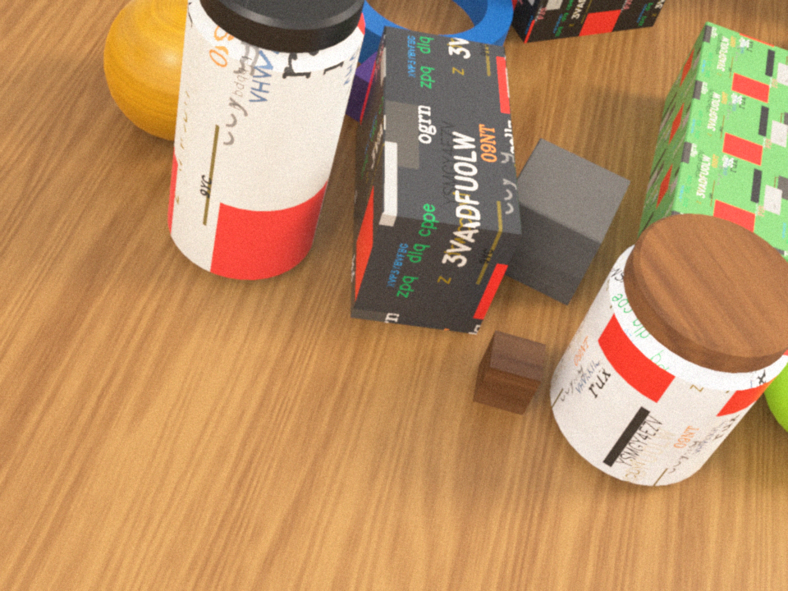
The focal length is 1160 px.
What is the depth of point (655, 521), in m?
0.499
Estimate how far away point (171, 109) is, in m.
0.534
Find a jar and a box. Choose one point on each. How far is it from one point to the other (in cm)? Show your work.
Jar: pixel (674, 349), depth ≈ 44.0 cm
Box: pixel (433, 183), depth ≈ 49.3 cm
Offset in the image plane ≈ 11.3 cm
Depth offset = 49.3 - 44.0 = 5.3 cm
Distance = sqrt(offset in the image plane^2 + depth offset^2) = sqrt(11.3^2 + 5.3^2) = 12.5 cm
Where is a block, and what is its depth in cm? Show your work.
Location: (561, 219)
Opposite edges: (524, 283), (584, 158)
Apparent span = sqrt((584 - 524)^2 + (283 - 158)^2) = 139 px
Real span ≈ 6.7 cm
Distance from the camera = focal length * real span / apparent span = 1160 * 6.7 / 139 = 55.9 cm
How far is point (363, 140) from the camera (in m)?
0.574
